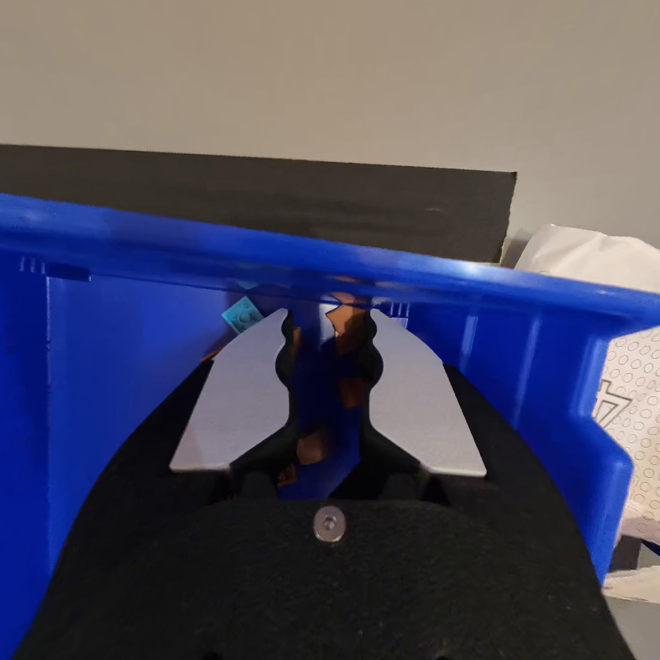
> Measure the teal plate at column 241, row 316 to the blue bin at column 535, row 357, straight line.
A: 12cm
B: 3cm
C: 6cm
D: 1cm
A
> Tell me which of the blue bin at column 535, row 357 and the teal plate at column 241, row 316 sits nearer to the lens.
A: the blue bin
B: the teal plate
A
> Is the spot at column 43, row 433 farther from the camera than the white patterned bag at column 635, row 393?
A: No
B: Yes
A
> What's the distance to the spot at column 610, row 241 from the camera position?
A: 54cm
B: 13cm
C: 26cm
B
